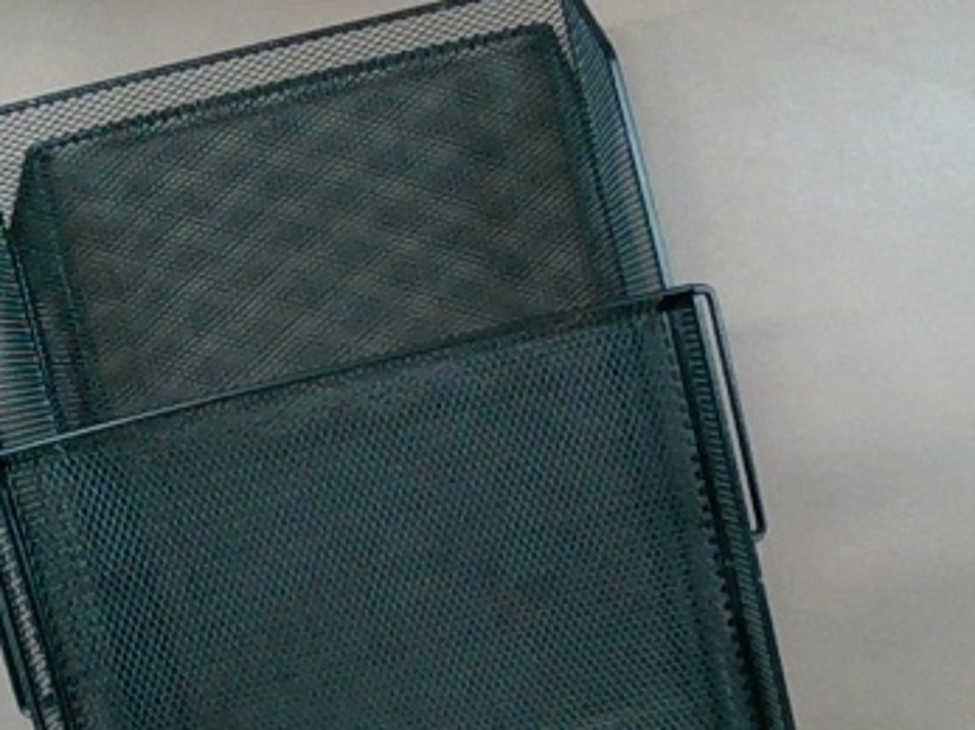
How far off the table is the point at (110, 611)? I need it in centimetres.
About 7.5 cm
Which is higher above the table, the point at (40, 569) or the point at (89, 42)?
The point at (40, 569)
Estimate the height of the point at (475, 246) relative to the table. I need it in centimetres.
About 0.0 cm
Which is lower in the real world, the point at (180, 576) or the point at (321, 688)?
The point at (321, 688)
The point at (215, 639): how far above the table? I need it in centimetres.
About 3.5 cm
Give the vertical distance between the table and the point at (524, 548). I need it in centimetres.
About 3.0 cm
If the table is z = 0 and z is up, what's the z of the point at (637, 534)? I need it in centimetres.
About 4.4 cm
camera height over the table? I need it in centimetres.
About 50.5 cm
